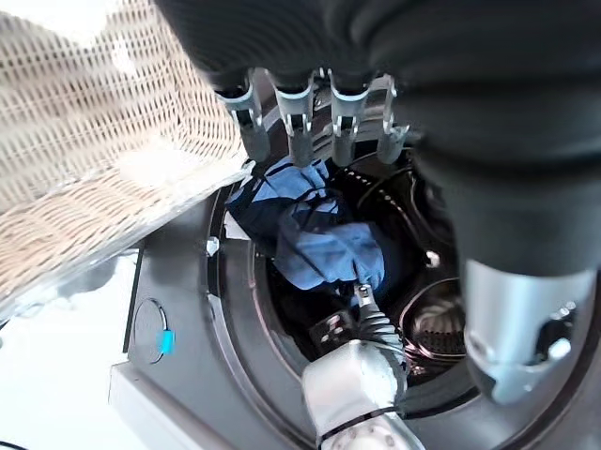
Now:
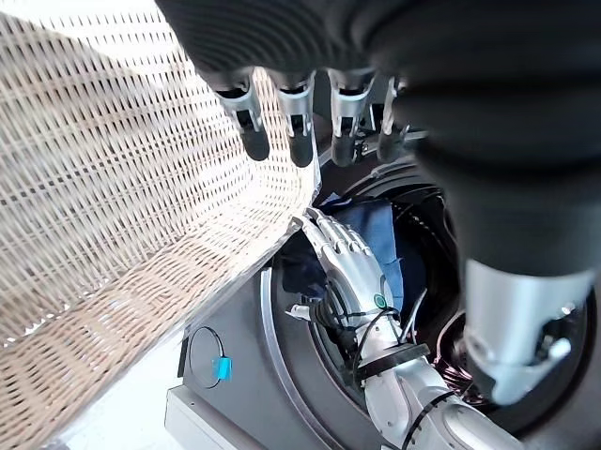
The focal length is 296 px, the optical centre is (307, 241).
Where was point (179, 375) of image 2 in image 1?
[124, 351]
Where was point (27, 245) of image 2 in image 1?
out of view
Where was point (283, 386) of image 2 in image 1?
[225, 359]
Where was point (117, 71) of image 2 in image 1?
out of view
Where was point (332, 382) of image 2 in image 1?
[276, 355]
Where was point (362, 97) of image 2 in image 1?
on the gripper
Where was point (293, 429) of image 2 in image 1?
[234, 404]
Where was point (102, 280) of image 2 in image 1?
out of view
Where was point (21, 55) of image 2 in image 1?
out of view
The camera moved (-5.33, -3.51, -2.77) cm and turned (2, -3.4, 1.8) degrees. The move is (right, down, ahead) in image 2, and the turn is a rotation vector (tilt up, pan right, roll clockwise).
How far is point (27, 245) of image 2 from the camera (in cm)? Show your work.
In image 1: out of view, so can't triangulate
Estimated depth ≈ 20.6 cm
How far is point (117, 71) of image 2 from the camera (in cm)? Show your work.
In image 1: out of view, so can't triangulate
Estimated depth ≈ 21.9 cm
